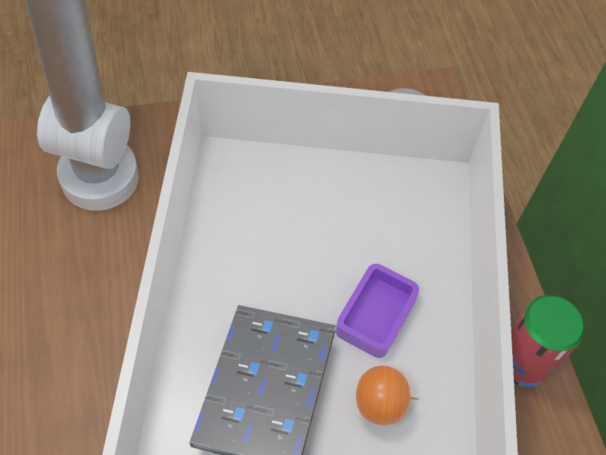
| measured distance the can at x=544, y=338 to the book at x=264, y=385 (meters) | 0.31 |
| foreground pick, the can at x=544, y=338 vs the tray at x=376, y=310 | can |
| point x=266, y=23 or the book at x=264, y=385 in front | book at x=264, y=385 |
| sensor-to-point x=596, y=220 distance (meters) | 1.36 |
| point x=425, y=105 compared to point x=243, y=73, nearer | point x=425, y=105 |
